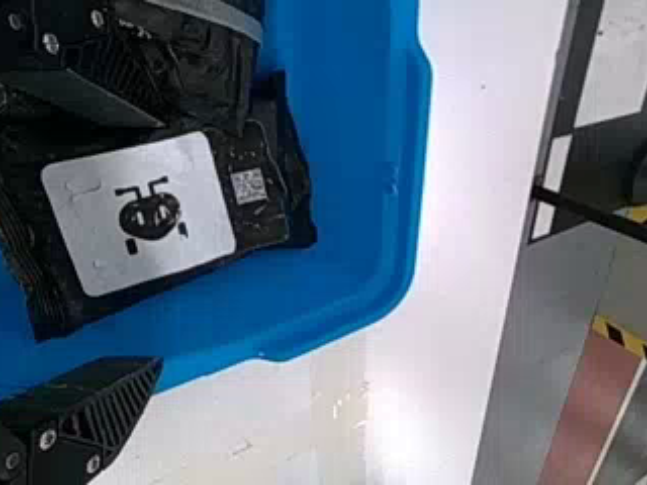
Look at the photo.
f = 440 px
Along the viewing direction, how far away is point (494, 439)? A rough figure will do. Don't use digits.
two hundred forty-seven centimetres
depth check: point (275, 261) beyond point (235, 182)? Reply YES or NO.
YES
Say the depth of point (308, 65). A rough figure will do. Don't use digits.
twenty centimetres
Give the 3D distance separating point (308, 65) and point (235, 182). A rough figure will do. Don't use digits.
six centimetres
